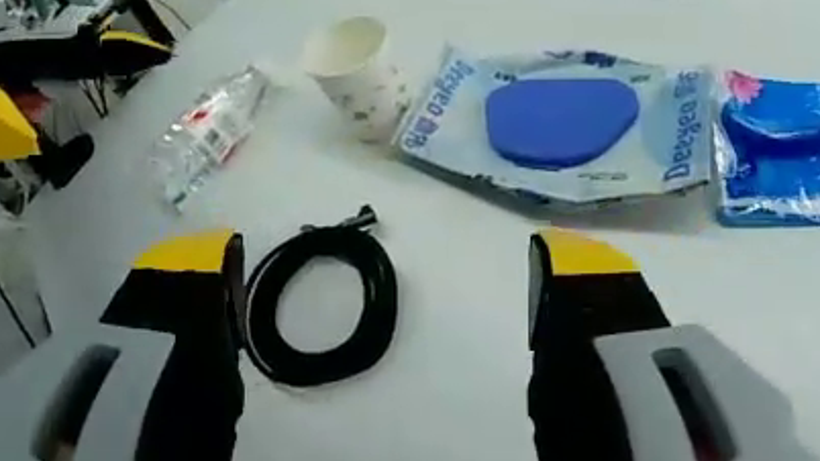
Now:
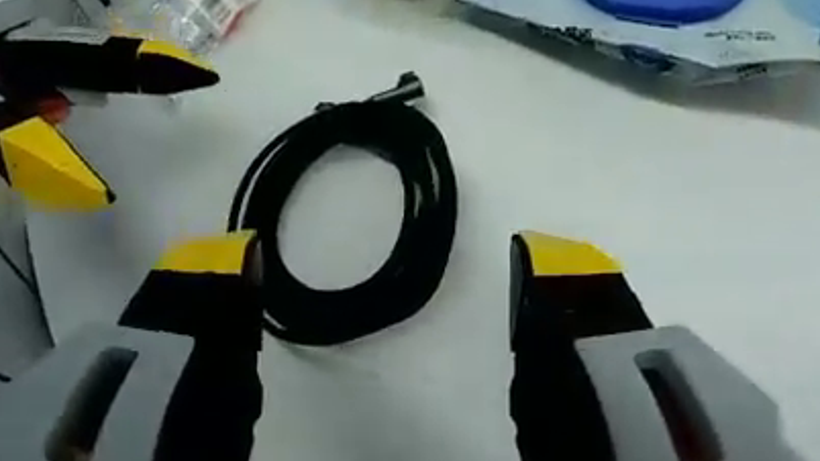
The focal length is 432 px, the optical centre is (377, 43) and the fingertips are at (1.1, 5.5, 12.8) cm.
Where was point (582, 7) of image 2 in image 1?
[492, 156]
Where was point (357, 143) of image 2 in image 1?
[331, 254]
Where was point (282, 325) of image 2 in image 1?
[268, 366]
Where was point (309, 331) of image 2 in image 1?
[299, 377]
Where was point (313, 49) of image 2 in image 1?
[295, 181]
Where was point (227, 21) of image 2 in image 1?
[225, 152]
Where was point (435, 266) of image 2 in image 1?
[385, 337]
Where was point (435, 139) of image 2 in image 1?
[383, 254]
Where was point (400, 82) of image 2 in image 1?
[360, 212]
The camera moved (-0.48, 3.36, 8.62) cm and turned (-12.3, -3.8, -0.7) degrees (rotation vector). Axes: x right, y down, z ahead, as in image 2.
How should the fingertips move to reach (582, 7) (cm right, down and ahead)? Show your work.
Match in image 1: (492, 156)
Lens distortion: too large to triangulate
Depth by eye: about 18.8 cm
Right of the camera: about 9.7 cm
Down from the camera: about -1.7 cm
From the fingertips = (right, down, depth) - fingertips = (9.7, -1.7, 18.8) - (1.1, 5.5, 12.8) = (8.6, -7.2, 6.0) cm
Between the fingers? no
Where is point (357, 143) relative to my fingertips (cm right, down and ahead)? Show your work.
Match in image 1: (331, 254)
Lens distortion: too large to triangulate
Depth by eye: about 19.4 cm
Right of the camera = (x - centre x) * depth / focal length = (357 - 377) * 19.4 / 432 = -0.9 cm
Down from the camera = (y - centre y) * depth / focal length = (143 - 43) * 19.4 / 432 = 4.5 cm
From the fingertips = (right, down, depth) - fingertips = (-0.9, 4.5, 19.4) - (1.1, 5.5, 12.8) = (-2.0, -1.0, 6.6) cm
Between the fingers? no
